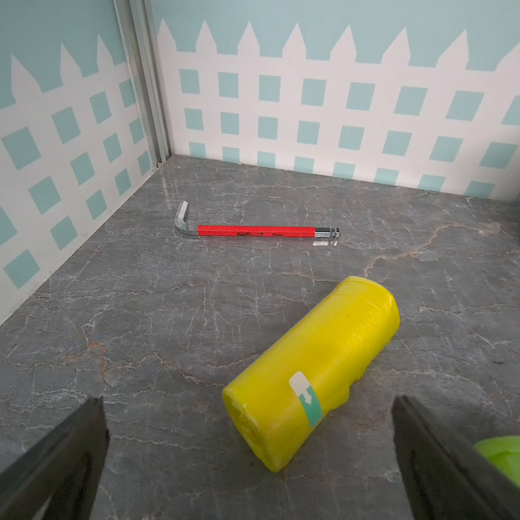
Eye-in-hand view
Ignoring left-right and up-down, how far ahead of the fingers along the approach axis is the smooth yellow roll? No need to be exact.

5 cm or so.

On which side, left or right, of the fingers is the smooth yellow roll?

Confirmed: right.

